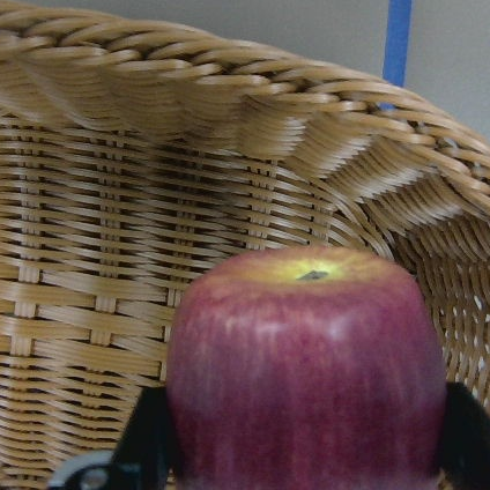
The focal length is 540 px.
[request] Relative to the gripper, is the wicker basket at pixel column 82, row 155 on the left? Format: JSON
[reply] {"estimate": true}
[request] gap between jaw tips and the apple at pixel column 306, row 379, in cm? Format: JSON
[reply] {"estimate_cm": 4.1}
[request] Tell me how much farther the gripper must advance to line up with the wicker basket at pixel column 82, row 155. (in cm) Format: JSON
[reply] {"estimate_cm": 7.1}
